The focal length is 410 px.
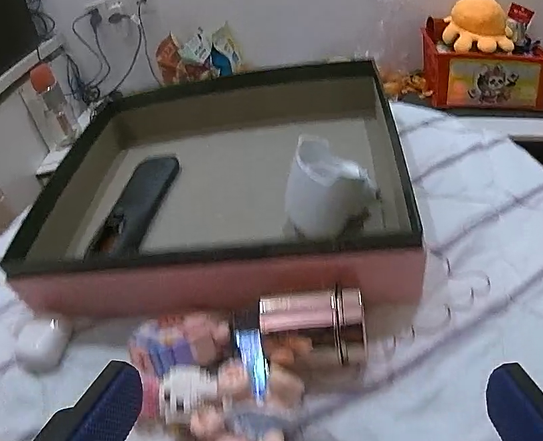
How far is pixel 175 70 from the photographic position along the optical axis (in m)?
1.132

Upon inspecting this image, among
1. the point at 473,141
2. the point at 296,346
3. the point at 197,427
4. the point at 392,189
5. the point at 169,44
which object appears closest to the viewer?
the point at 197,427

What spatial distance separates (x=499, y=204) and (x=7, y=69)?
1.277 m

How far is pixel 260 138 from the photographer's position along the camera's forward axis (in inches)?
15.36

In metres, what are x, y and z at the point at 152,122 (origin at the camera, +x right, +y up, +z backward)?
(-0.128, 0.106, -0.423)

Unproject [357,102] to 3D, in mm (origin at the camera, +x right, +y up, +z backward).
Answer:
(82, 117, -386)

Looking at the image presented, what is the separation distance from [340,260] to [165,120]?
11.27 inches

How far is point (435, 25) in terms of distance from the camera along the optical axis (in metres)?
0.960

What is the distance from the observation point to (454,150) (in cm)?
32.6

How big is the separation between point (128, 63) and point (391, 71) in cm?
82.2

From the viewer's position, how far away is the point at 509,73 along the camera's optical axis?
0.870m

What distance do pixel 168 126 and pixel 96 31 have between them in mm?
1011

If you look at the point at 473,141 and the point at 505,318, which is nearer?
the point at 505,318

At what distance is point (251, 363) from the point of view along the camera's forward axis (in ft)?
0.690

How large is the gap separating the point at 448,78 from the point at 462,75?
3.9 centimetres

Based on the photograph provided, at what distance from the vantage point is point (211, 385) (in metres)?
0.182

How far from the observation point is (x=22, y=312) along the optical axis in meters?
0.288

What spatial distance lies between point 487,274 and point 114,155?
0.373 m

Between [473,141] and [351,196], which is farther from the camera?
[473,141]

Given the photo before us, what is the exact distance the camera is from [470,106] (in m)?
0.963

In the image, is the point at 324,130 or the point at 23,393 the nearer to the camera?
the point at 23,393

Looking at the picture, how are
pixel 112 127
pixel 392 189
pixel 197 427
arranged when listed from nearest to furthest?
pixel 197 427, pixel 392 189, pixel 112 127

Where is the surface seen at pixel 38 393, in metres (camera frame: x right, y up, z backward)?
(-0.161, -0.113, -0.230)
